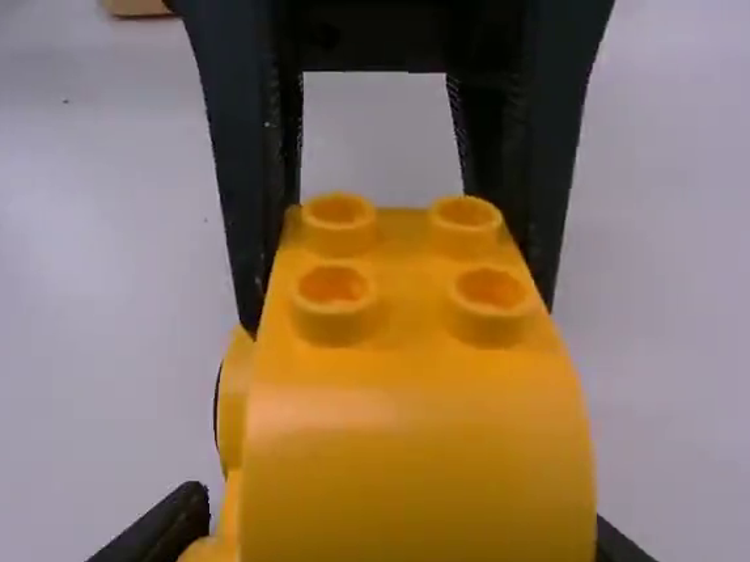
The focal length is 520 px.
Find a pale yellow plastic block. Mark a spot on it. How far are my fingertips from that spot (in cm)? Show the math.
Where the fingertips would meet: at (371, 508), depth ≈ 9.5 cm
Pale yellow plastic block: at (416, 461), depth ≈ 4.8 cm
Ahead = object depth − fingertip depth = 4.8 − 9.5 = -4.7 cm
Right of the fingertips ≈ 0.4 cm
Down from the fingertips ≈ -2.2 cm
Distance = √(ahead² + right² + down²) = √((-4.7)² + 0.4² + (-2.2)²) = 5.2 cm
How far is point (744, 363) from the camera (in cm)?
13.4
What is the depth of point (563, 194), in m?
0.073
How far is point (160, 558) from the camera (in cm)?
7.1
